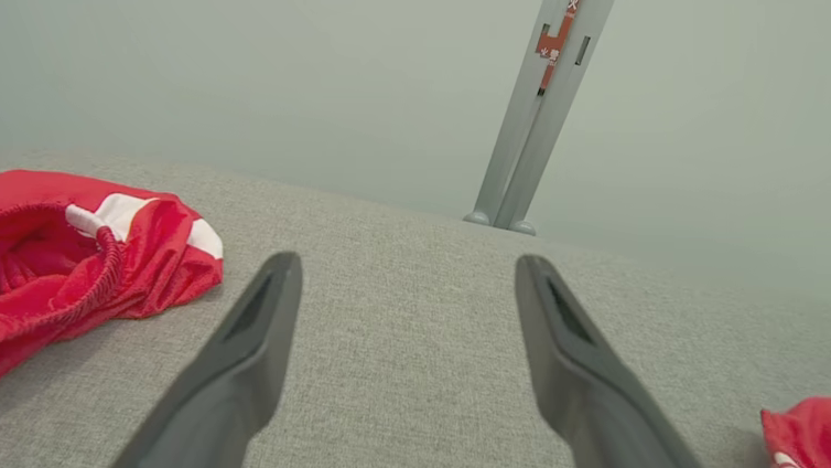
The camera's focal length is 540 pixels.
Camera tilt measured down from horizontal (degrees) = 30
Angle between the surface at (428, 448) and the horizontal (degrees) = 0
